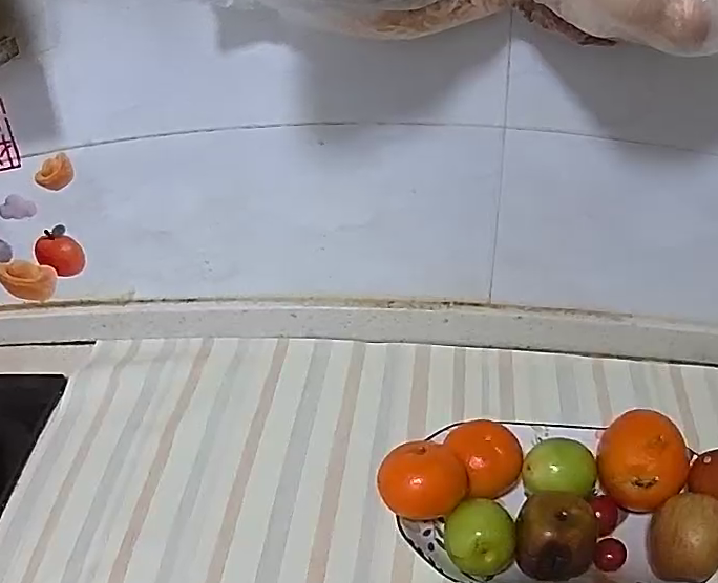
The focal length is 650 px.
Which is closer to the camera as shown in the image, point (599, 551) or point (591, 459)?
point (599, 551)

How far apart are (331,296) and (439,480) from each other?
10.48 inches

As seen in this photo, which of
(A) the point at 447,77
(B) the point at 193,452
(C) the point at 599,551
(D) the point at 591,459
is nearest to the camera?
(C) the point at 599,551

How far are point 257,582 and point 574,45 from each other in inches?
19.00

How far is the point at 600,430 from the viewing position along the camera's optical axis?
1.676 feet

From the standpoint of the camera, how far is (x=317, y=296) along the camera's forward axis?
64.8 centimetres

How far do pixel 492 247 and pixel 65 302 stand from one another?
468 millimetres

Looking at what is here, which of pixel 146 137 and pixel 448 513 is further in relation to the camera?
pixel 146 137

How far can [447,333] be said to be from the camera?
2.103ft

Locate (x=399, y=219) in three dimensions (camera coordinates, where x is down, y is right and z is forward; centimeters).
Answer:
(-6.6, 3.6, 58.6)

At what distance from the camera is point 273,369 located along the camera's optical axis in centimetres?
63.2

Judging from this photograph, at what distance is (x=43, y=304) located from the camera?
69.0 cm

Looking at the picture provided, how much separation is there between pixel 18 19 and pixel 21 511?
1.460 ft

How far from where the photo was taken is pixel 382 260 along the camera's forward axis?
614 millimetres

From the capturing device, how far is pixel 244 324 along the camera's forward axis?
66.4 cm

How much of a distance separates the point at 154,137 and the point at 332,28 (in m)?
0.20

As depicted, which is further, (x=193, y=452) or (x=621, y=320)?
(x=621, y=320)

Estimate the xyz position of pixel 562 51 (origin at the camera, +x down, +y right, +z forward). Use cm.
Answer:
(-19.7, 15.4, 47.0)

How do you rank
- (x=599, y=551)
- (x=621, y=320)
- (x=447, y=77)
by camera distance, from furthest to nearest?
(x=621, y=320) → (x=447, y=77) → (x=599, y=551)

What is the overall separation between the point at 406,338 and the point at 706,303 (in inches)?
12.27

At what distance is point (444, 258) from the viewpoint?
1.982 ft

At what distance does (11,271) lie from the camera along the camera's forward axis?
662mm

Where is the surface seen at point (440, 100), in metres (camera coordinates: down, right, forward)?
(-0.160, 0.064, 0.511)
